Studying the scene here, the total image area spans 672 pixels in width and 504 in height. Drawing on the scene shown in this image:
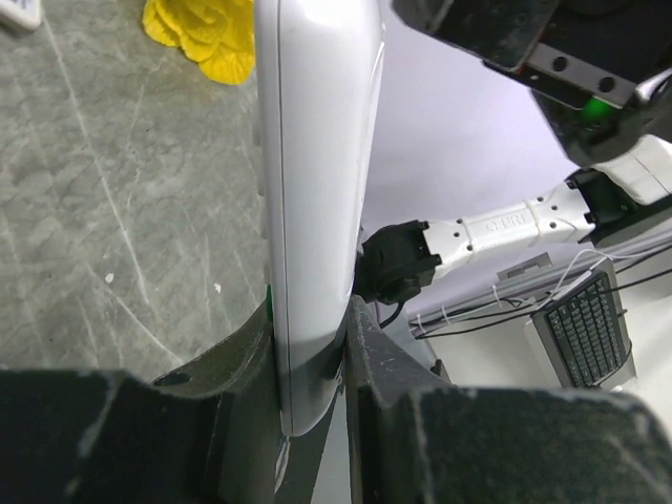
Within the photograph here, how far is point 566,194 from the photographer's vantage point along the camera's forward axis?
0.480 metres

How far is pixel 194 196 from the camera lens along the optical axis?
0.395 meters

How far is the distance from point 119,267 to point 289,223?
250mm

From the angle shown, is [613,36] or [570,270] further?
[570,270]

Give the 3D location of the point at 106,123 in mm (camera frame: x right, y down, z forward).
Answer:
(-185, -106, 330)

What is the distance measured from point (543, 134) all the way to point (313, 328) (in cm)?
72.8

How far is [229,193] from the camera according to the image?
451 mm

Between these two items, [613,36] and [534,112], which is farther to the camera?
[534,112]

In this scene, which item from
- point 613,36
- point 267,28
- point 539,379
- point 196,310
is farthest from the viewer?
point 539,379

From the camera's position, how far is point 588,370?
2.715ft

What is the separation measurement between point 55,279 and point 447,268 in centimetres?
38.8

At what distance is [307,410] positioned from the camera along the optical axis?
122 millimetres

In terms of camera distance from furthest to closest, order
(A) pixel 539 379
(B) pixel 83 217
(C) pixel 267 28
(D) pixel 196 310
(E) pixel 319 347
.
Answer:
(A) pixel 539 379, (D) pixel 196 310, (B) pixel 83 217, (E) pixel 319 347, (C) pixel 267 28

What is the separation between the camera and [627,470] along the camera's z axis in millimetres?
29

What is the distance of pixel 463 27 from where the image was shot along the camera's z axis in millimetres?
174

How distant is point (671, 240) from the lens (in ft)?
2.283

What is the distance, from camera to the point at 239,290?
0.399 meters

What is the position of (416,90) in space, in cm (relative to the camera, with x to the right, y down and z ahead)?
(14.0, -28.1, 70.3)

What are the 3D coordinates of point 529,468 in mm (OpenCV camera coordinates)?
(14, 15, 29)

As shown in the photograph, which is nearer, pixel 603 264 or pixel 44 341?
pixel 44 341

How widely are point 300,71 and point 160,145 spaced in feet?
1.177

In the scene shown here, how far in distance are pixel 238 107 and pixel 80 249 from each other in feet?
1.174

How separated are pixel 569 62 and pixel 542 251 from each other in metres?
0.714
